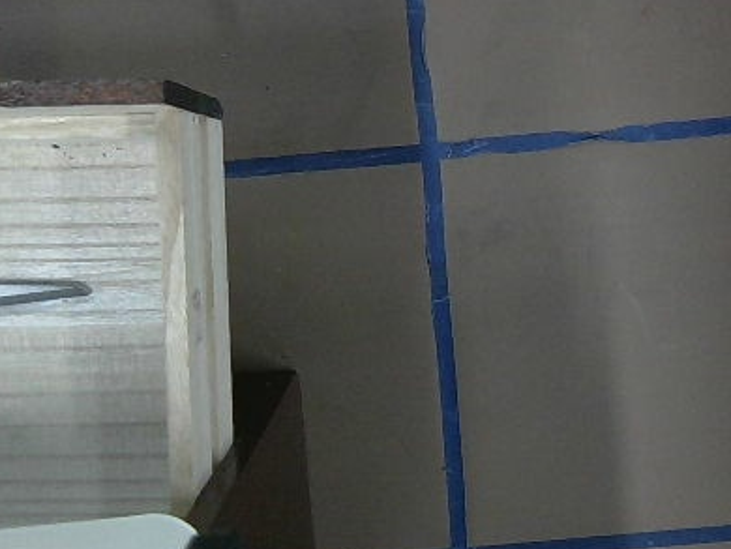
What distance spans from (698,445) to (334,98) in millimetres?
290

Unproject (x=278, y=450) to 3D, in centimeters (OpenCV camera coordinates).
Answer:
(-4.2, 8.6, 43.7)

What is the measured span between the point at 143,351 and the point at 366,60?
0.656 feet

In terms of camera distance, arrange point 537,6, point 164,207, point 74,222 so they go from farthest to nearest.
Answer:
point 537,6
point 74,222
point 164,207

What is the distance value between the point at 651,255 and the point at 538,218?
0.068 m

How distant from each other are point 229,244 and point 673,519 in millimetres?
305

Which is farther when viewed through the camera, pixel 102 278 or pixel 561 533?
pixel 561 533

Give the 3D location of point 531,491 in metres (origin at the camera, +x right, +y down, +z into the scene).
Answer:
(0.097, 0.128, 0.512)

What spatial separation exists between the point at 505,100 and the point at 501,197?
0.178 feet

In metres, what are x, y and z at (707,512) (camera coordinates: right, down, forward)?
(0.202, 0.141, 0.508)

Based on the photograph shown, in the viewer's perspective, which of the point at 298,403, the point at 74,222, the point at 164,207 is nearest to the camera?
the point at 164,207

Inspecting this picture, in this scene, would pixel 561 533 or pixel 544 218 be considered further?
pixel 561 533

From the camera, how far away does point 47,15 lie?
48.3 cm

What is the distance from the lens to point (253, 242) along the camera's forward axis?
1.632ft

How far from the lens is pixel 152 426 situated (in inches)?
15.21

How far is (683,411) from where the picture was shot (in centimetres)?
49.8

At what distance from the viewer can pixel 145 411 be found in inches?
15.19

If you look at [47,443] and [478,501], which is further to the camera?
[478,501]

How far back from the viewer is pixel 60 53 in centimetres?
48.6

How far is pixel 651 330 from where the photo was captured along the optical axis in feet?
1.611

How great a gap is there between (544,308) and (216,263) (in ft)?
0.677

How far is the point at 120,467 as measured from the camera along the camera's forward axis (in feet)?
1.278

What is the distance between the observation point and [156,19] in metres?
0.479
